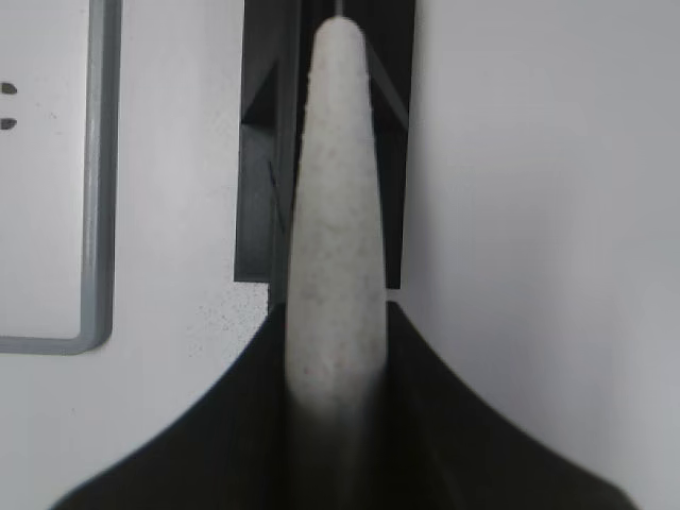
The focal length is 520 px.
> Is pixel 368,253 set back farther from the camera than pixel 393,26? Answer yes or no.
no
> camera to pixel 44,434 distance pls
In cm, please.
24.9 centimeters
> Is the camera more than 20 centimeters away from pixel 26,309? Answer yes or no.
yes
